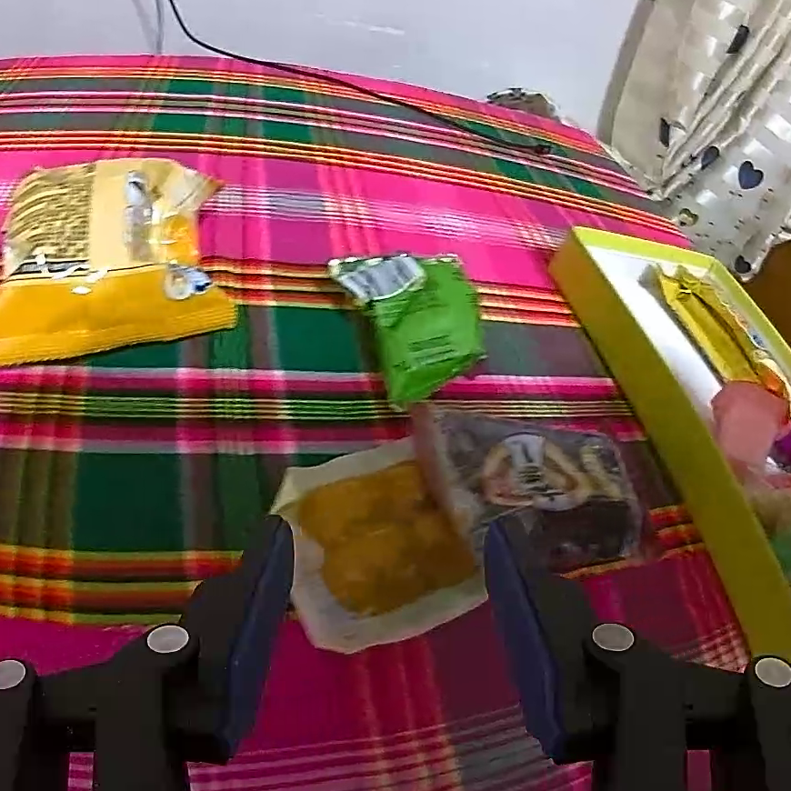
Input: Trimming a strip off just one side edge, which side, left or right, would you crop to cut out the green packet at pixel <420, 325> but keep the dark cookie packet at pixel <543, 489>?
Output: Left.
Input: To push the dark cookie packet at pixel <543, 489> away from the green packet at pixel <420, 325>, which side of the dark cookie packet at pixel <543, 489> does my hand go on, right or left, from the camera's view?
Output: Left.
Input: After applying np.flipud to the image, which would appear lower, the green packet at pixel <420, 325> or the dark cookie packet at pixel <543, 489>?
Output: The green packet.
